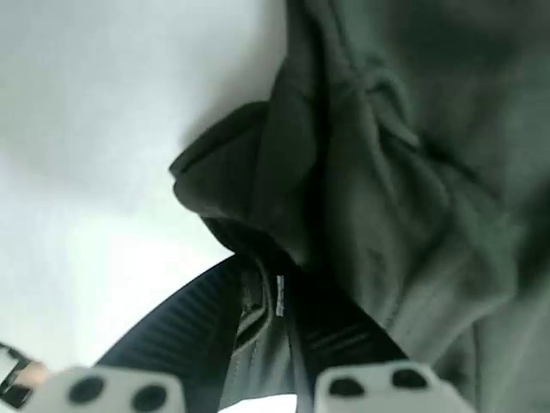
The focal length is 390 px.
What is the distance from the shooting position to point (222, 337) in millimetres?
98

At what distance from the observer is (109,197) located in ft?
0.36

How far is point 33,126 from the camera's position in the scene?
10.3 centimetres

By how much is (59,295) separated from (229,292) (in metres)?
0.07

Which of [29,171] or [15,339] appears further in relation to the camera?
[15,339]

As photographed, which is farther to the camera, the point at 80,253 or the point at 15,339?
the point at 15,339

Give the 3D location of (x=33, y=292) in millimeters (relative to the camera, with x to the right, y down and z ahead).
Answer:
(-90, 31, 140)

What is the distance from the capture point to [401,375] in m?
0.08

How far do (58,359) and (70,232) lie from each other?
0.07 m

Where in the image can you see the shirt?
[412, 172]

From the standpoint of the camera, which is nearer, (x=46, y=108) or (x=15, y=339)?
(x=46, y=108)

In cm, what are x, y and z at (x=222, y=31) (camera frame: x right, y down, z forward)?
(-1.3, -3.7, 8.2)

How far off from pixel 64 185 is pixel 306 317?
0.254 feet

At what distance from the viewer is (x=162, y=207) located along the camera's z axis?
0.11m

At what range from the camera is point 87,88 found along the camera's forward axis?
9.4 centimetres

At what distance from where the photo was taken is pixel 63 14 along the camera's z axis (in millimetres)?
85

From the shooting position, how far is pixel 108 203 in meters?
0.11

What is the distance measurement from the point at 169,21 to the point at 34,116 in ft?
0.16
